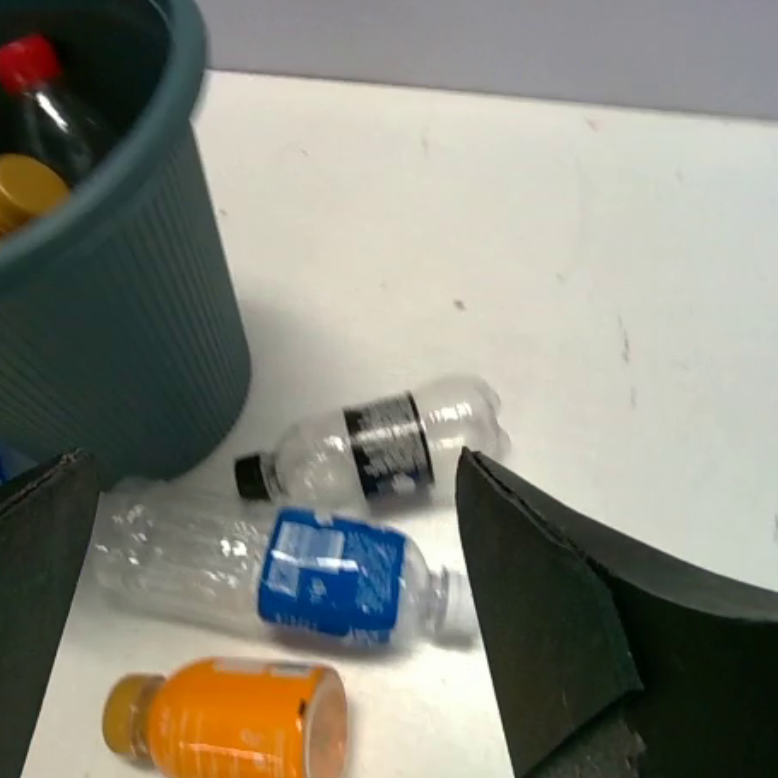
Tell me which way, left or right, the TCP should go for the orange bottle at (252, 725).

Easy: left.

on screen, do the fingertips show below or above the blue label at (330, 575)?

The fingertips appear above the blue label at (330, 575) in the frame.

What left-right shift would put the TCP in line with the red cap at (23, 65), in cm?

From here, 13.7 cm left.

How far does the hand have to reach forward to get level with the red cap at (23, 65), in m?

Around 0.258 m to go.

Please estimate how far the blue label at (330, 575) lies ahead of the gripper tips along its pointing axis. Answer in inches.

Around 2.3 in to go.

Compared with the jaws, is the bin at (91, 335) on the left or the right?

Left, no doubt.

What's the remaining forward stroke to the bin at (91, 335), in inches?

Roughly 4.4 in.

